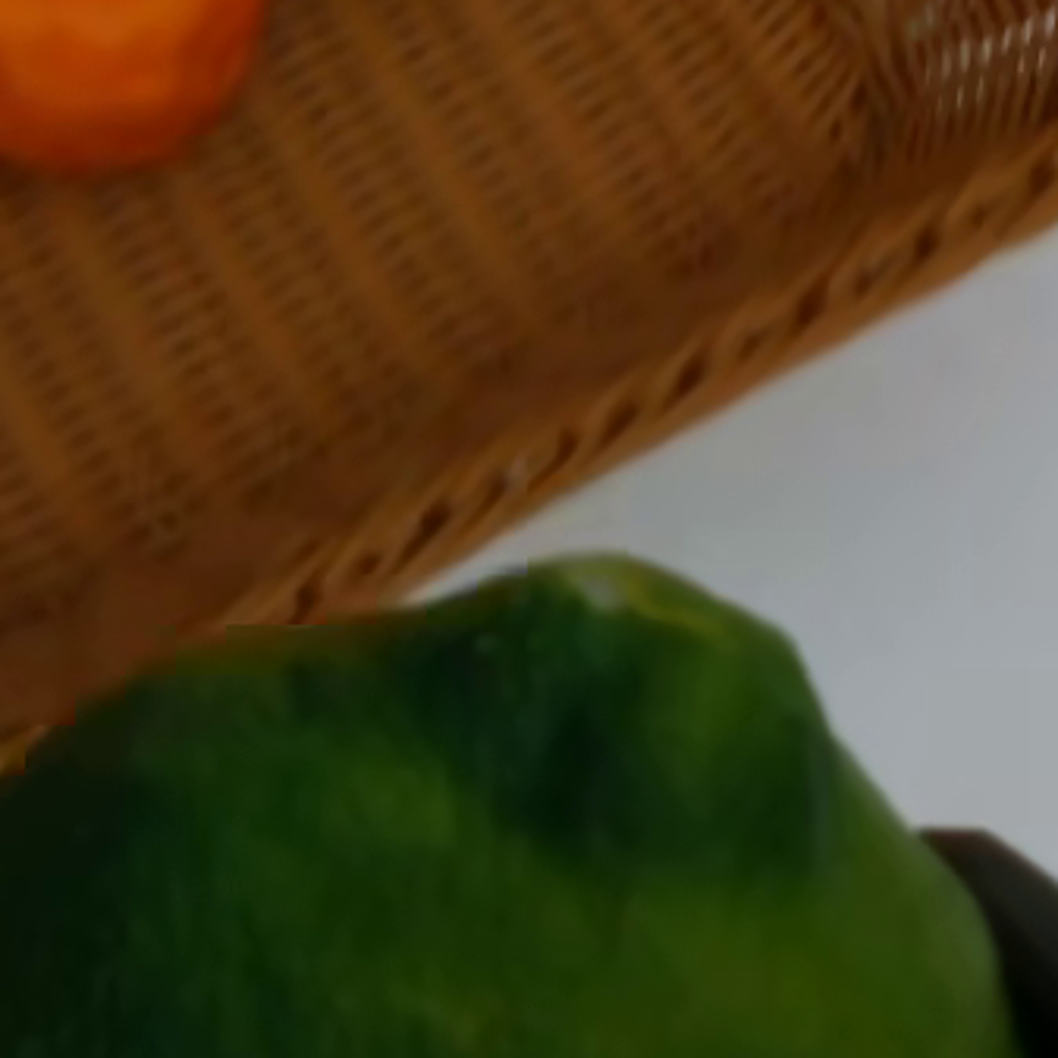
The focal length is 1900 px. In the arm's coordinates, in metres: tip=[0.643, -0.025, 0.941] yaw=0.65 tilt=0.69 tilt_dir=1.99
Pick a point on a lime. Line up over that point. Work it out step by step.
Lime: at (434, 908)
Spot straight below the gripper: (394, 900)
Error right in the picture ≈ -0.008 m (measured parallel to the ground, though from here the point appears right of the landing spot)
Error up in the picture ≈ -0.002 m
Picture right, in the arm's axes = (cos(yaw), sin(yaw)) = (cos(0.65), sin(0.65)) = (0.796, 0.605)
Picture up, in the arm's axes = (-sin(yaw), cos(yaw)) = (-0.605, 0.796)
Move = error right × picture right + error up × picture up = -0.008 × (0.796, 0.605) + (-0.002) × (-0.605, 0.796) = (-0.005, -0.006) m
Target = tip + move = (0.643, -0.025) + (-0.005, -0.006) = (0.638, -0.031) m
Distance to move = √((-0.005)² + (-0.006)²) = 0.008 m
Already lined up (within 0.02 m)? 0.008 < 0.02, so yes
